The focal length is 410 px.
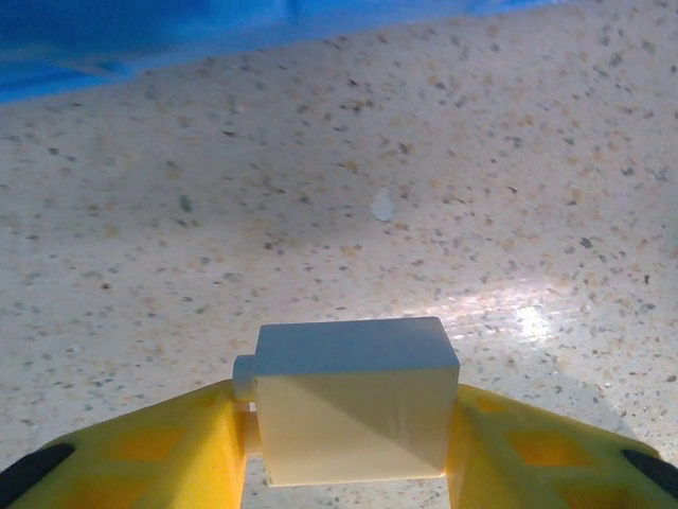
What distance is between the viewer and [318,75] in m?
0.122

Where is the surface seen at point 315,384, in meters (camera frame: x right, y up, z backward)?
(-0.005, -0.025, -0.080)

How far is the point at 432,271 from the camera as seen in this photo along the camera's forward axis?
0.143m

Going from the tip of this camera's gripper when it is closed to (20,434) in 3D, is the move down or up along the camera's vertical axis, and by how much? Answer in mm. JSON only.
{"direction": "down", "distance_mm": 35}

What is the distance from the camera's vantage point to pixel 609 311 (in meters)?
0.152

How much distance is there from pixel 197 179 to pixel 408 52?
2.94 inches

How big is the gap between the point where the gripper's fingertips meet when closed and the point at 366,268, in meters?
0.058

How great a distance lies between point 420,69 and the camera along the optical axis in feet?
0.402

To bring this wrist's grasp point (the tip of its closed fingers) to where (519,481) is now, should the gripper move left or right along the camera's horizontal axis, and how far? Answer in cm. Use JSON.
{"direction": "right", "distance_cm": 2.3}

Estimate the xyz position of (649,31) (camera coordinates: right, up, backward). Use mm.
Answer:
(93, 66, -122)

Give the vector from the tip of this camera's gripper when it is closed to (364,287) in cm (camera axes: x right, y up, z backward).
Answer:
(0.8, 2.2, -5.1)

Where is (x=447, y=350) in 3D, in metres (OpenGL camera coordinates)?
(0.022, -0.020, -0.084)

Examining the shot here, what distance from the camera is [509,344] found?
15.4 centimetres

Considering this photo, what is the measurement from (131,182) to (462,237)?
109mm

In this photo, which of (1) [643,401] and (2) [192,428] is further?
(1) [643,401]

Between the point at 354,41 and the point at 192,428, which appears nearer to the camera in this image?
the point at 192,428

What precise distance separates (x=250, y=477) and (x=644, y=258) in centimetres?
17.4

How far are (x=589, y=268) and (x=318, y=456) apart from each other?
0.384 feet

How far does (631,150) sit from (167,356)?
0.571 ft

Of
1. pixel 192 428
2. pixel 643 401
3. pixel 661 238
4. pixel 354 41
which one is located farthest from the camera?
pixel 643 401

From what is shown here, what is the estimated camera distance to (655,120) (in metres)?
0.130

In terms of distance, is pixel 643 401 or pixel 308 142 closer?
pixel 308 142

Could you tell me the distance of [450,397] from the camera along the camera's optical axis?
8.1 cm

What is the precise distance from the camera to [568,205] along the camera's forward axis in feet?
0.453

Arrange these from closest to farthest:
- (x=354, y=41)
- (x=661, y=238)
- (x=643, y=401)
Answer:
(x=354, y=41), (x=661, y=238), (x=643, y=401)

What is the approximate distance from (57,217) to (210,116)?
60 millimetres

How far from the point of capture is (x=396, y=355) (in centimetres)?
8.2
